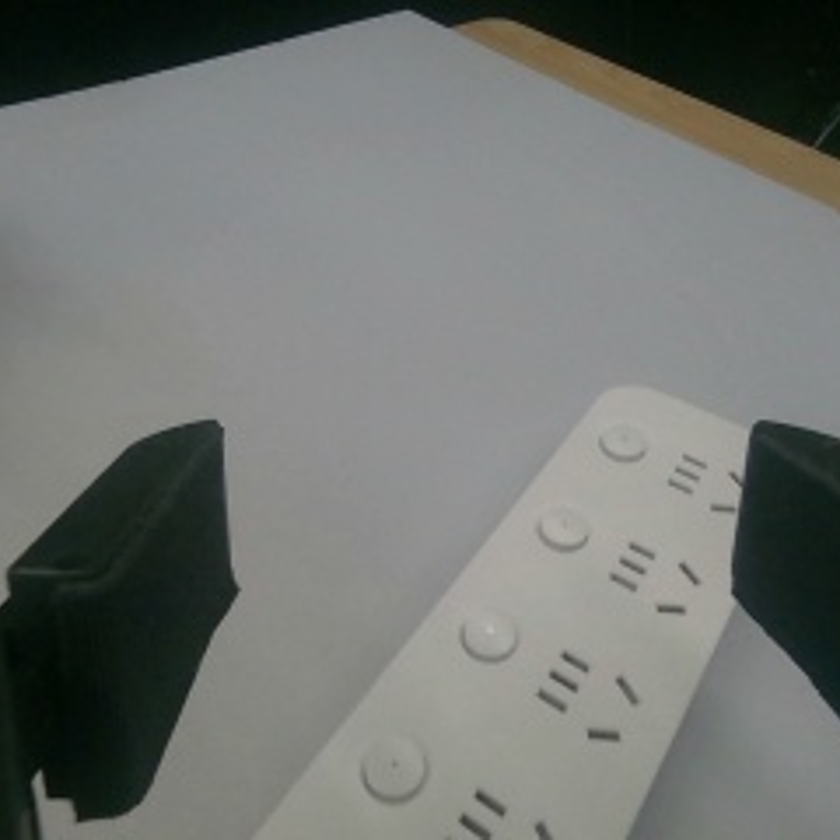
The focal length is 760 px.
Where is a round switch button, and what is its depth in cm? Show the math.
Location: (397, 768)
Opposite edges: (362, 770), (425, 770)
Size in pixels = 425 - 362 = 63 px
Actual size ≈ 1.4 cm
Depth = focal length × actual size / size in pixels = 760 × 1.4 / 63 = 16.9 cm
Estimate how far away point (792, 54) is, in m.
2.094
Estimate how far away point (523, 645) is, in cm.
19.7
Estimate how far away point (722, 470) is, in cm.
24.1
